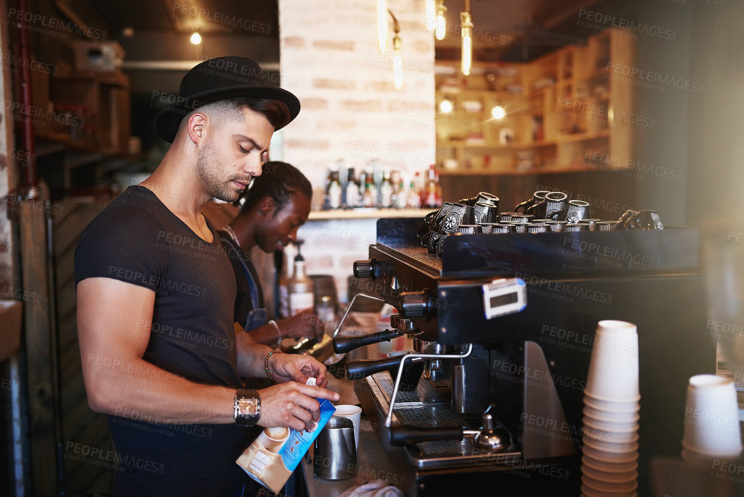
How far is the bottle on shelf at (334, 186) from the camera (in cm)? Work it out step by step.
Endpoints: (334, 169), (334, 208)
Actual size: about 21.9 cm
Apparent size = 208 - 169 = 39 px
Focal length: about 540 px
Distance from the camera = focal length * actual size / apparent size = 540 * 21.9 / 39 = 303.2 cm
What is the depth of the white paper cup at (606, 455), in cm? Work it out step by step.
Endpoints: (582, 451), (637, 458)
Actual size: about 10.0 cm
Apparent size = sqrt((637 - 582)^2 + (458 - 451)^2) = 55 px
Distance from the camera = focal length * actual size / apparent size = 540 * 10.0 / 55 = 98.2 cm
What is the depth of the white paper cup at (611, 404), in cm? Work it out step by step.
Endpoints: (582, 400), (639, 408)
Actual size: about 10.2 cm
Apparent size = sqrt((639 - 582)^2 + (408 - 400)^2) = 58 px
Distance from the camera = focal length * actual size / apparent size = 540 * 10.2 / 58 = 95.0 cm
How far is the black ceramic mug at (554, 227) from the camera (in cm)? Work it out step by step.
Endpoints: (545, 224), (566, 224)
Actual size: about 4.7 cm
Apparent size = 566 - 545 = 21 px
Distance from the camera = focal length * actual size / apparent size = 540 * 4.7 / 21 = 120.9 cm
